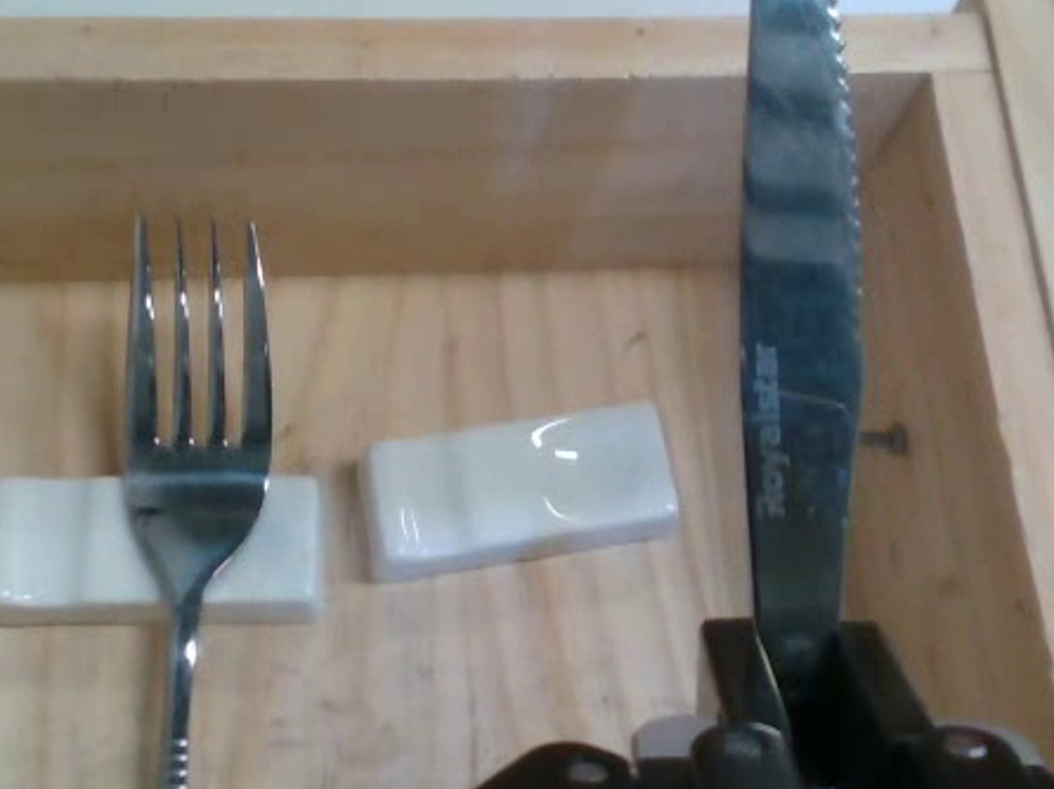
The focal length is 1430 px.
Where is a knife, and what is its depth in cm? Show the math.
Position in the image: (799, 256)
Edge pixels: (740, 298), (858, 296)
Apparent size = sqrt((858 - 740)**2 + (298 - 296)**2) = 118 px
Real size ~ 1.4 cm
Distance = focal length * real size / apparent size = 1430 * 1.4 / 118 = 17.0 cm
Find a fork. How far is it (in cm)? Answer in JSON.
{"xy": [194, 492], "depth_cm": 32.5}
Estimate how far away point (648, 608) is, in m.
0.355
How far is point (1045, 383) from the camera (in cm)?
29.0
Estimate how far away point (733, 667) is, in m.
0.171
